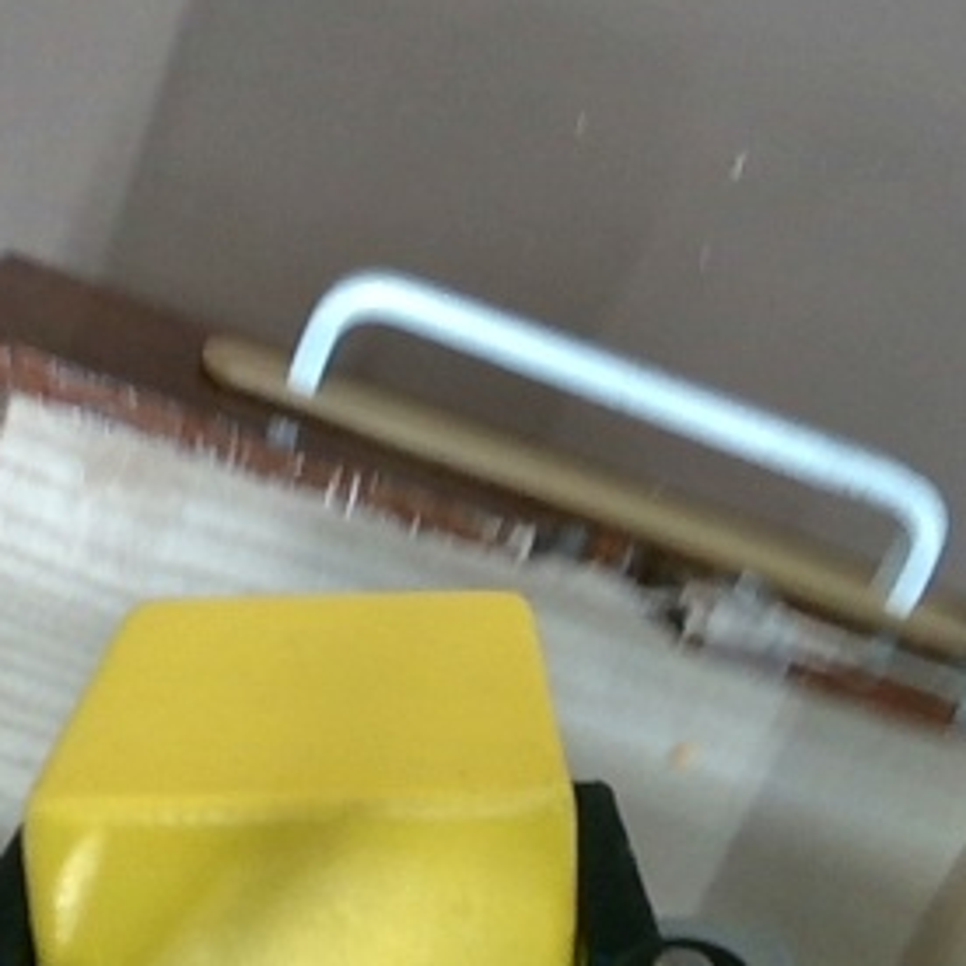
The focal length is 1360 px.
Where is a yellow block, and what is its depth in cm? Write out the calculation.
Pixel: (299, 897)
Edge pixels: (30, 901), (576, 887)
Size in the image = √((576 - 30)² + (901 - 887)²) = 546 px
Physical size ≈ 5.2 cm
Distance from the camera = focal length · physical size / size in the image = 1360 · 5.2 / 546 = 13.0 cm
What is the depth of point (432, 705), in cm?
14.6
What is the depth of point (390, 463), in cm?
30.6
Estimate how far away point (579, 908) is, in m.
0.129
